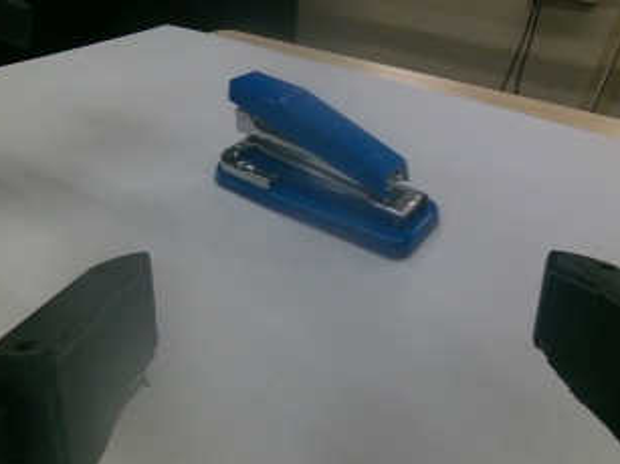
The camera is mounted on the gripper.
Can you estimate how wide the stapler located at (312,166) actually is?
The stapler located at (312,166): about 5.8 centimeters.
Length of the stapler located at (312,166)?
Looks like 12.8 centimeters.
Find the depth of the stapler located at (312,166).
Maybe 24.4 centimeters.
